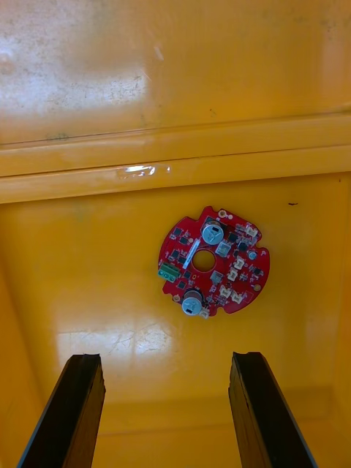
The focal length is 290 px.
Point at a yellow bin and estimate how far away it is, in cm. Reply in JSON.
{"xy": [254, 114], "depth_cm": 21.6}
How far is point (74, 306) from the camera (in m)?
0.264
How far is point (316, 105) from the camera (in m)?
0.214
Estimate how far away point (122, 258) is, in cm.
24.9
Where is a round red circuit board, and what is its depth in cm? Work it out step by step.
Location: (238, 272)
Opposite edges: (188, 314), (237, 216)
Apparent span = sqrt((237 - 188)**2 + (314 - 216)**2) = 110 px
Real span ~ 8.9 cm
Depth = focal length * real span / apparent span = 290 * 8.9 / 110 = 23.5 cm
